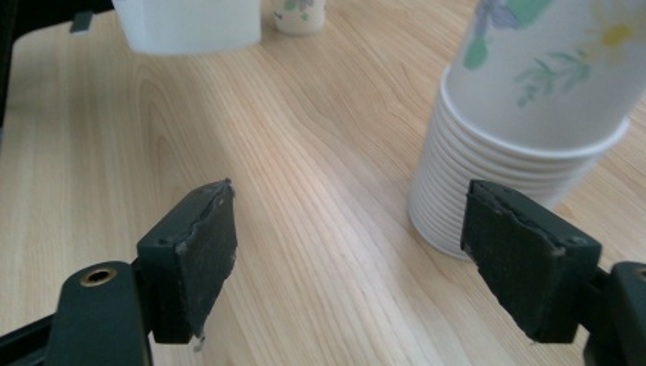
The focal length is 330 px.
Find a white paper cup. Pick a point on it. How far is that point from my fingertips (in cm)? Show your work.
Where the fingertips would meet: at (348, 202), depth: about 11.2 cm
White paper cup: at (171, 26), depth: about 11.8 cm
Ahead = object depth - fingertip depth = 11.8 - 11.2 = 0.6 cm
Right of the fingertips: about -6.3 cm
Down from the fingertips: about -6.2 cm
Distance = sqrt(ahead^2 + right^2 + down^2) = sqrt(0.6^2 + (-6.3)^2 + (-6.2)^2) = 8.9 cm
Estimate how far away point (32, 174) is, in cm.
25.6
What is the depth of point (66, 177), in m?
0.253
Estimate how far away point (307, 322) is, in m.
0.181
